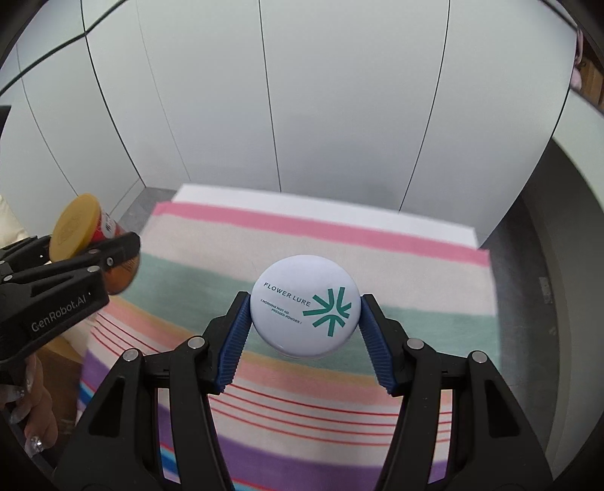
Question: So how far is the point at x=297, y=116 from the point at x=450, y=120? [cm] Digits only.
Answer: 44.1

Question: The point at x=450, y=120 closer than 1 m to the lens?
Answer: Yes

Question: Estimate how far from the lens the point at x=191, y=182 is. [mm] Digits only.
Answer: 996

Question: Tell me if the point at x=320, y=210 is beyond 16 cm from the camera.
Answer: Yes

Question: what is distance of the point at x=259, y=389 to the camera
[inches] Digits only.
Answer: 7.9

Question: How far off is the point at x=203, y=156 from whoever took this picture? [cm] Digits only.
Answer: 84.4

